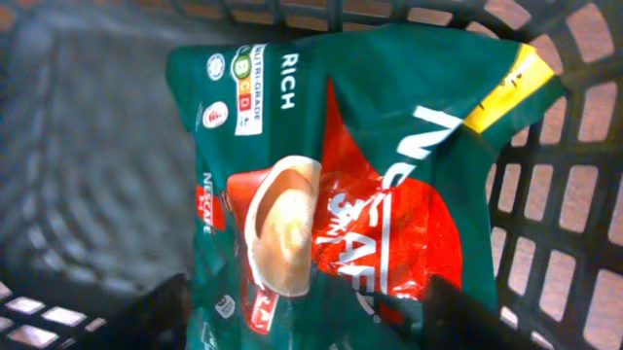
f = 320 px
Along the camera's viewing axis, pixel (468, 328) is 6.9 cm out.
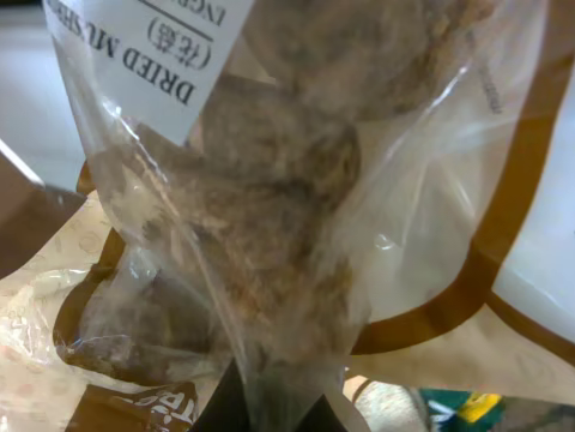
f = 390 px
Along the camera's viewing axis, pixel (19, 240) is 80.2 cm out.
